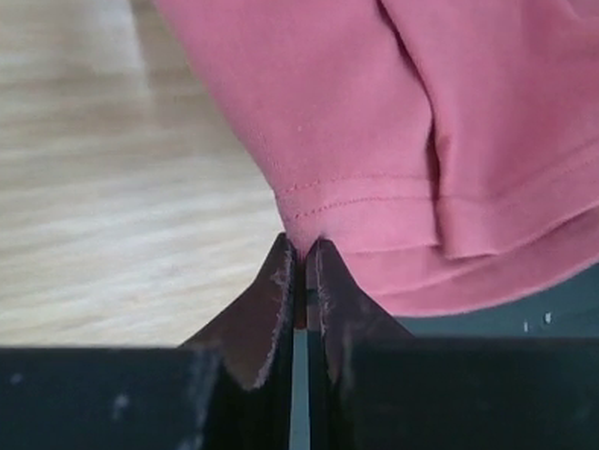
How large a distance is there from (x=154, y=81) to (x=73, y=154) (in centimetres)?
4.3

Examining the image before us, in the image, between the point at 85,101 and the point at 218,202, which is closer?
the point at 85,101

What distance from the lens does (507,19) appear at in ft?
0.873

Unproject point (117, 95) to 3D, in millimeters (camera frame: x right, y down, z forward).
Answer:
(-72, -52, 235)

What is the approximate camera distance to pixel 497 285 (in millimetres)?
210

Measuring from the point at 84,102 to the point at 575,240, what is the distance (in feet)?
0.631

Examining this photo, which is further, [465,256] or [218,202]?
[218,202]

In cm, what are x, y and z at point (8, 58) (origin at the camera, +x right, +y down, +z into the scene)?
(-10.7, -6.1, 21.7)

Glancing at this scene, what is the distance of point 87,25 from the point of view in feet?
0.731

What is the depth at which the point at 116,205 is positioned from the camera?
9.78 inches

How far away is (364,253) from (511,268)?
0.224ft

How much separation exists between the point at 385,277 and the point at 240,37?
0.111m

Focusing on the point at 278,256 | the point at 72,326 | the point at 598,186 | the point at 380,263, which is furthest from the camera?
the point at 72,326

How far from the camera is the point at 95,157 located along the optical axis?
23.9 cm

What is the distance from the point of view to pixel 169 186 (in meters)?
0.254

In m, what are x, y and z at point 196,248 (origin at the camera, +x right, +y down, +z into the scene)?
(-0.045, 0.010, 0.267)

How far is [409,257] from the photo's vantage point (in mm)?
187

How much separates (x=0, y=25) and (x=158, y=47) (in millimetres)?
56

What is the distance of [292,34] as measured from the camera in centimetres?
23.4

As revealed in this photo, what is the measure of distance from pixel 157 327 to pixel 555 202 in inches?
6.88

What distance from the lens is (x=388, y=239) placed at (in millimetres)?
177

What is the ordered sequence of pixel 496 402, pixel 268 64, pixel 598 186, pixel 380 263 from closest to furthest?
pixel 496 402
pixel 380 263
pixel 598 186
pixel 268 64
